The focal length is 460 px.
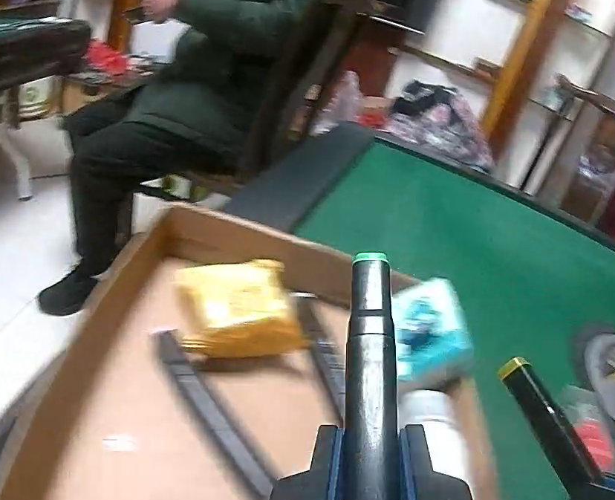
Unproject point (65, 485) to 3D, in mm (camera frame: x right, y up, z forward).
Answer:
(-105, -92, 154)

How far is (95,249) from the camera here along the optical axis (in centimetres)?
111.2

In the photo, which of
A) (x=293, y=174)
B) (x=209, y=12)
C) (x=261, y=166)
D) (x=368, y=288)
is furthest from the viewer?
(x=261, y=166)

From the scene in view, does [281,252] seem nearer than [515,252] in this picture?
Yes

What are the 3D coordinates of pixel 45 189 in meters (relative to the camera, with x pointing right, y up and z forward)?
(-1.117, 0.299, 1.724)

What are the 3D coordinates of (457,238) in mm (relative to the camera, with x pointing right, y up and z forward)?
(163, 16, 484)

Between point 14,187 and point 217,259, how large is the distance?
187.0 cm

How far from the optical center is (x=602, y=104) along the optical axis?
1.102m

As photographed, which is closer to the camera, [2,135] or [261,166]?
[261,166]

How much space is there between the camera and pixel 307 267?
11.72 inches

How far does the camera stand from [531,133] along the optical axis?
2.018 metres

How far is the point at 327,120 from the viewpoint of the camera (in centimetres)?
190.0

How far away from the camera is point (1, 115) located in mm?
1406

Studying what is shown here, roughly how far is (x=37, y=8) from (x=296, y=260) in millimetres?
3018

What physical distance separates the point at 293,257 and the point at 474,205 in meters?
0.377

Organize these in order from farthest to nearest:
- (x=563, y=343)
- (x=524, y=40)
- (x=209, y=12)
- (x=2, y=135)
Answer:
(x=524, y=40) → (x=2, y=135) → (x=209, y=12) → (x=563, y=343)

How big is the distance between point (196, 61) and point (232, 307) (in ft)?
2.909

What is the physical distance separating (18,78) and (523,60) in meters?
2.015

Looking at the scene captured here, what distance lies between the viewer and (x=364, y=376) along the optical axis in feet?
0.390

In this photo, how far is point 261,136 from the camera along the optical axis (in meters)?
1.016

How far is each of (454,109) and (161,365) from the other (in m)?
1.763

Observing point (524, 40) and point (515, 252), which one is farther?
point (524, 40)

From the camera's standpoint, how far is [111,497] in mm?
158
